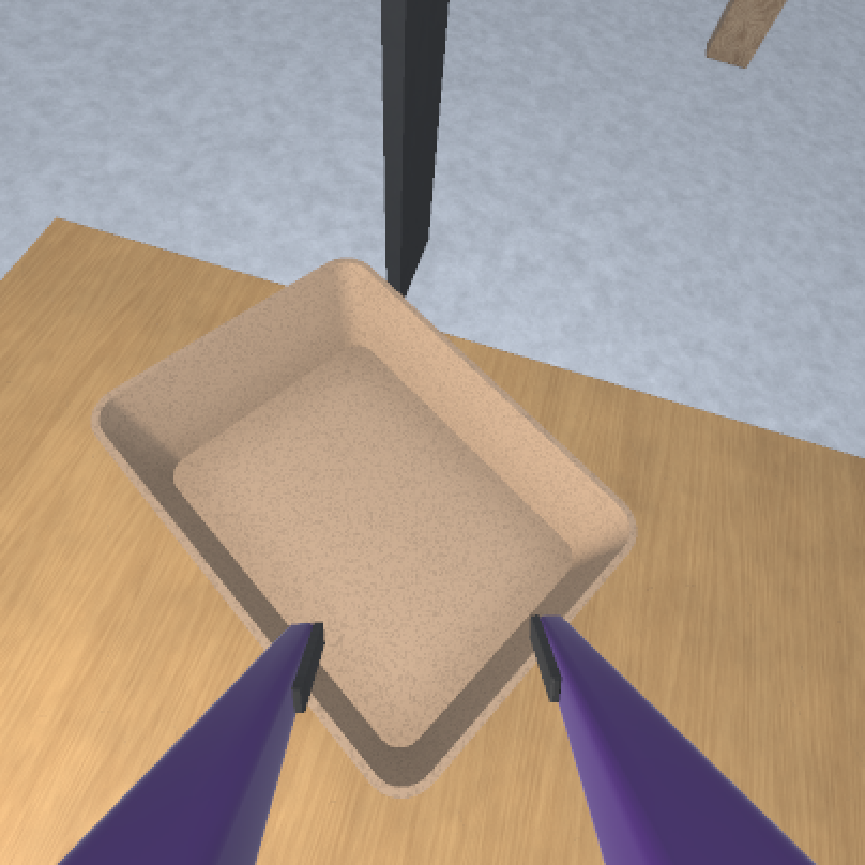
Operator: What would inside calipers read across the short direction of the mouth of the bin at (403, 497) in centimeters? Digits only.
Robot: 19.9
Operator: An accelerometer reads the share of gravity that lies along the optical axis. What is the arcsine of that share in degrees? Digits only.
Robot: 65
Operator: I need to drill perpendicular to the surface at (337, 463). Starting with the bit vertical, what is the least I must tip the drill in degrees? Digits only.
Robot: 0
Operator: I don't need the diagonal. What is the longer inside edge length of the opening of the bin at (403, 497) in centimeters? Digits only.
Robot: 27.8
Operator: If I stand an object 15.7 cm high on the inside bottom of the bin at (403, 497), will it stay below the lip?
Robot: nope
